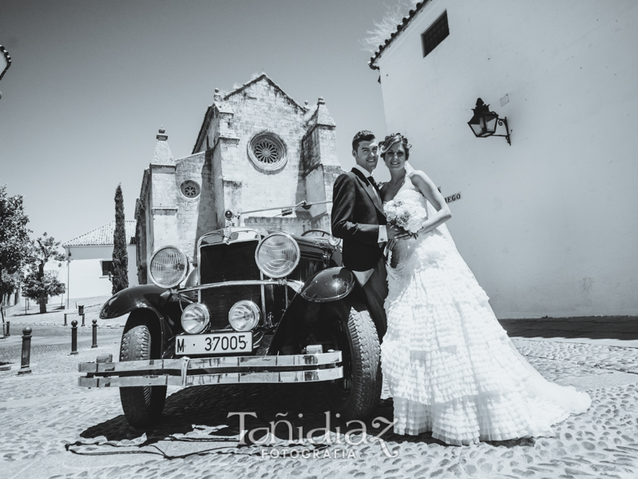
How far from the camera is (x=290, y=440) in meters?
2.37

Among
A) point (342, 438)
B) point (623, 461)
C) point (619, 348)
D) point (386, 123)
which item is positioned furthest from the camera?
point (386, 123)

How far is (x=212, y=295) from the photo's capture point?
10.3 ft

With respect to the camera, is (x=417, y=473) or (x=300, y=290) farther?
(x=300, y=290)

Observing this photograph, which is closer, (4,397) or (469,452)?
(469,452)

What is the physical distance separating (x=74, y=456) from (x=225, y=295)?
1376 mm

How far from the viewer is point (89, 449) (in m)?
2.49

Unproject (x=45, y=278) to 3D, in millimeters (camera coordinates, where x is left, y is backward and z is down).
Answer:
(20632, -29259, 2933)

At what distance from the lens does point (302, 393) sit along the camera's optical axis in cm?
349

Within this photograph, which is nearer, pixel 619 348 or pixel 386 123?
pixel 619 348

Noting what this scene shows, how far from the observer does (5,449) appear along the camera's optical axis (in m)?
2.61

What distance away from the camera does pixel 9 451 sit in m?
2.57

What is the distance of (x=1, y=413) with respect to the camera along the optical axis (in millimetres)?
3707

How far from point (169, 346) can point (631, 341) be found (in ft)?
14.9

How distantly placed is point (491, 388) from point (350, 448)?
82 cm

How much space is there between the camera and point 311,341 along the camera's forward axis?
9.21 feet

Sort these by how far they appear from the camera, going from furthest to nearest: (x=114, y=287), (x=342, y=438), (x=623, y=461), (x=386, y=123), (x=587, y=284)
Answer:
1. (x=114, y=287)
2. (x=386, y=123)
3. (x=587, y=284)
4. (x=342, y=438)
5. (x=623, y=461)

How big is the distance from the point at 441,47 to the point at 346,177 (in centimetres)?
745

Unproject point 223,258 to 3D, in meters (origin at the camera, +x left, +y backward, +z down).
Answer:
(0.79, -3.27, 0.16)

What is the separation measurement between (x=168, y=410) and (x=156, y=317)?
0.93m

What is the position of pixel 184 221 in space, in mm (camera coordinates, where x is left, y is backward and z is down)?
(6999, -20236, -962)

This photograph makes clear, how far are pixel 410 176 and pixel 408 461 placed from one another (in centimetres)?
169

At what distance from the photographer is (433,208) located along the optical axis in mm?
2618
